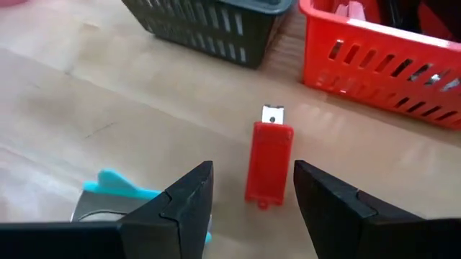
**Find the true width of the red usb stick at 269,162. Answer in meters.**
0.016 m wide.

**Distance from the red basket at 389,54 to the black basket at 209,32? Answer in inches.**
3.5 in or so.

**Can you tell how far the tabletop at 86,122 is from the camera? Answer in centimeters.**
Its depth is about 13.7 cm.

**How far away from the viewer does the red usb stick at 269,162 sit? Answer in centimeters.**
The camera is 9.9 cm from the red usb stick at 269,162.

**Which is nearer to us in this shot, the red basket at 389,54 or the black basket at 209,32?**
The red basket.

